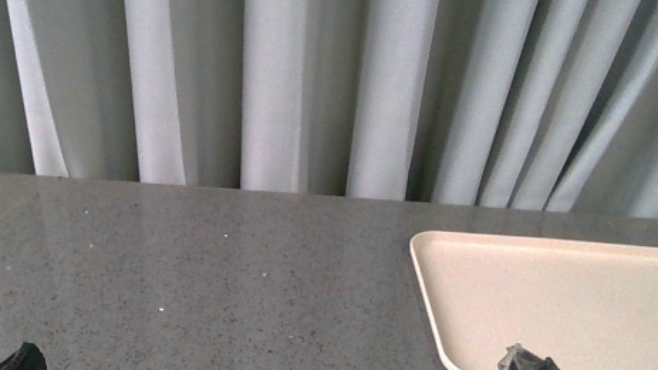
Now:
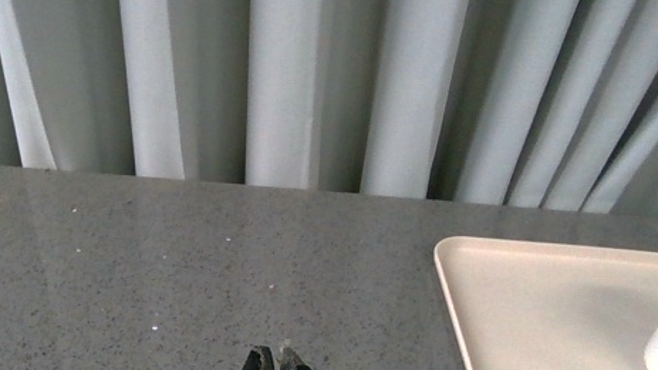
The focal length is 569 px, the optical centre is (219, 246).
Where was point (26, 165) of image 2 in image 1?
[40, 173]
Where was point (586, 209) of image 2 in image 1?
[548, 209]
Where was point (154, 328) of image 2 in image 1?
[160, 309]
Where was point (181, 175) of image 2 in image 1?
[182, 181]
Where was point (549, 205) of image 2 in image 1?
[515, 205]
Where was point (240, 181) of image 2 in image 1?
[236, 186]
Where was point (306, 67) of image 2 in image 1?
[294, 81]
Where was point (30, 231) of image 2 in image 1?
[46, 229]
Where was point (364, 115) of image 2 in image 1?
[348, 125]
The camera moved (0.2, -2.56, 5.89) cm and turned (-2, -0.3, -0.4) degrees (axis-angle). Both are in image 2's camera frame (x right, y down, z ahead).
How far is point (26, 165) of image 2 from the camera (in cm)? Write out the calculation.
In image 1: (40, 173)
Lens distortion: small
Without the rotation = (40, 173) rotated by (2, 0.3, 0.4) degrees = (43, 152)
Parallax in x = 43 - 26 = 17 px
Pixels from centre = 43 - 219 = -176 px
Depth = (focal length · move right - pixels from centre · move ahead) / parallax = (569 · 0.2 - (-176) · 5.89) / 17 = (113.8 - (-1036.64)) / 17 = 1150.44 / 17 = 67.7 cm
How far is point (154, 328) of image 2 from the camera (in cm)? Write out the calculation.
In image 1: (160, 309)
Lens distortion: small
Without the rotation = (160, 309) rotated by (2, 0.3, 0.4) degrees = (163, 289)
Parallax in y = 289 - 328 = -39 px
Pixels from centre = 289 - 246 = 43 px
Depth = (focal length · move down - pixels from centre · move ahead) / parallax = (569 · (-2.56) - 43 · 5.89) / (-39) = (-1456.64 - 253.27) / (-39) = -1709.91 / (-39) = 43.8 cm
